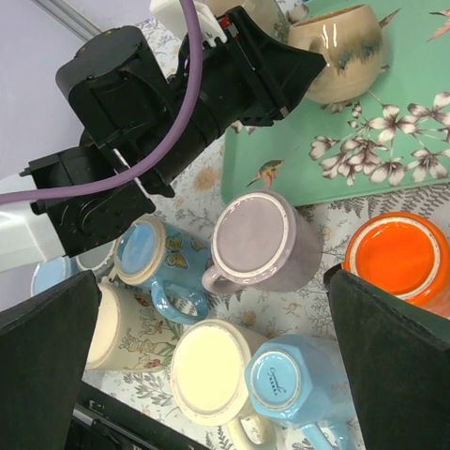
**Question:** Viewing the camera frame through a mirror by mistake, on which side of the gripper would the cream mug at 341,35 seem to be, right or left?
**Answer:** left

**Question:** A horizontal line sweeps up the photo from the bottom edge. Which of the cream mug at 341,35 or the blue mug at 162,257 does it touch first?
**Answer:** the blue mug

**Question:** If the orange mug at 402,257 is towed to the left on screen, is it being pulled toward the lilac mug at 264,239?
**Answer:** yes

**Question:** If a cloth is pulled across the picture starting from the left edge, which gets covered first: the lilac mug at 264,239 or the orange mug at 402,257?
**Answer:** the lilac mug

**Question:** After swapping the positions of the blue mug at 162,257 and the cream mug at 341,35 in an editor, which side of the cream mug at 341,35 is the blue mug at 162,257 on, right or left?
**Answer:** right

